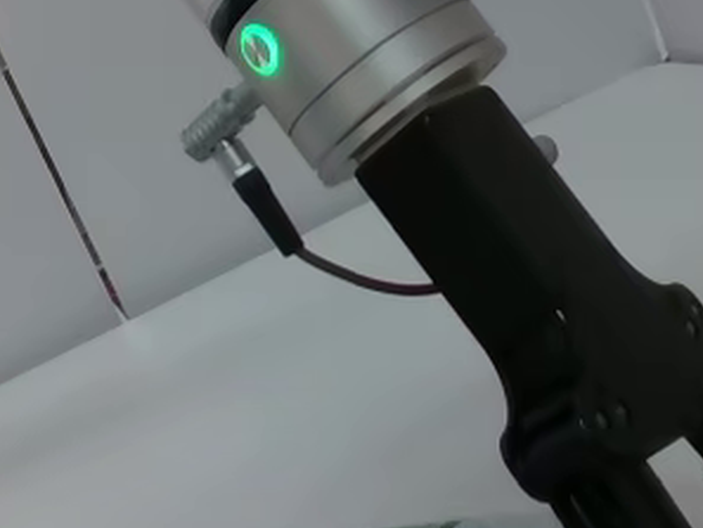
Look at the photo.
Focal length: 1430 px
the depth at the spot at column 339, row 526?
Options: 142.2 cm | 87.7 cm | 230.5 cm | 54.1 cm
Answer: 54.1 cm
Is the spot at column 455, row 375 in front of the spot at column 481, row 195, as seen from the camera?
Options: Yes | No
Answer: No
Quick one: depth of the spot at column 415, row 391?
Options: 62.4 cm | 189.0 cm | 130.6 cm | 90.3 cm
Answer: 62.4 cm
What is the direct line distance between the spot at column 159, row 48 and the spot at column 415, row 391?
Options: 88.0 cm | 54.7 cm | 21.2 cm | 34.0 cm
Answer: 34.0 cm
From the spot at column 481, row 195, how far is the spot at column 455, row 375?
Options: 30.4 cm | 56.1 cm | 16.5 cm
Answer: 30.4 cm
